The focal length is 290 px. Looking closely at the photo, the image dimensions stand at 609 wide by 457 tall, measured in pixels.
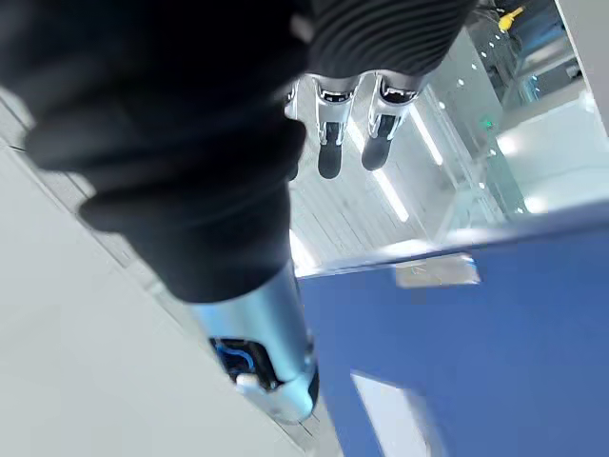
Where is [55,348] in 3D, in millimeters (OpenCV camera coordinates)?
(-978, 448, 1175)

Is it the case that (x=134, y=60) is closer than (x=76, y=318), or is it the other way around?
(x=134, y=60)

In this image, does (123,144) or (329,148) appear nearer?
(123,144)

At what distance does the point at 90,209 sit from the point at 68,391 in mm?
1577

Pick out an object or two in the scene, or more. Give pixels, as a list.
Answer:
- folder (495, 344)

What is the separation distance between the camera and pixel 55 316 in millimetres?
1191

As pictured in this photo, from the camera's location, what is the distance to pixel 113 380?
1255 millimetres

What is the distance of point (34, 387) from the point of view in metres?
1.128

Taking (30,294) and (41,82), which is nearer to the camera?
(41,82)

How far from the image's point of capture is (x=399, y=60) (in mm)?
85

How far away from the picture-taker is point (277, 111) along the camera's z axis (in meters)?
0.053

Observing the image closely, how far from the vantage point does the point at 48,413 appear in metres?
1.134

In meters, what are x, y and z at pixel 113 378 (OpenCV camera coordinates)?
(-0.790, 0.605, 1.256)

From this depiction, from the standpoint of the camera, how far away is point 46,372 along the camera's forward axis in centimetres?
115.1

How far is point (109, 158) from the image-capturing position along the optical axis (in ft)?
0.135

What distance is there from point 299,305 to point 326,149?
16.3cm

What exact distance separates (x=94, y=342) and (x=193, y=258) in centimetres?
152.0

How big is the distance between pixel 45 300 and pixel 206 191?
60.77 inches
